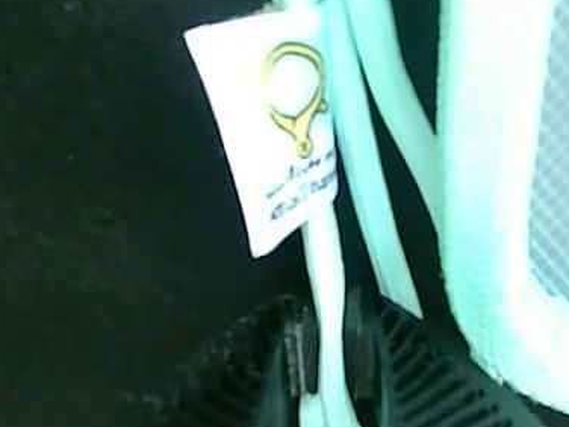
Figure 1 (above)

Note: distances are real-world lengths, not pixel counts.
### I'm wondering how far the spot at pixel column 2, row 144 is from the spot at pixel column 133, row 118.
3 cm

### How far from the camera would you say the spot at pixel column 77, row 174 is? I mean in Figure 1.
14 cm

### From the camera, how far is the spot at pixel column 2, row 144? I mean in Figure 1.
14 cm

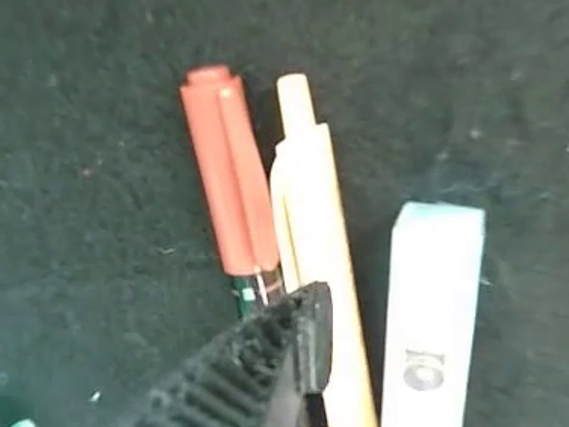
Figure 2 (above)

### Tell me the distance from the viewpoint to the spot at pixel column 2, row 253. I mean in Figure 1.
15 cm

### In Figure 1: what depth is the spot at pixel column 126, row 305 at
15 cm

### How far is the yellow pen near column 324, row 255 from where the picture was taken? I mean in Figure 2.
14 cm

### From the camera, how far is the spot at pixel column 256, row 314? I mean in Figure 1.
12 cm

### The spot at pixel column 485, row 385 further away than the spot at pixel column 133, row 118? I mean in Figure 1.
no

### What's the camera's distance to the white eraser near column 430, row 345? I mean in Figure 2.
15 cm

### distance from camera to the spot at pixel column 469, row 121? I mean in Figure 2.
14 cm

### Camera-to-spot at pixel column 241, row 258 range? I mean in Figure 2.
15 cm

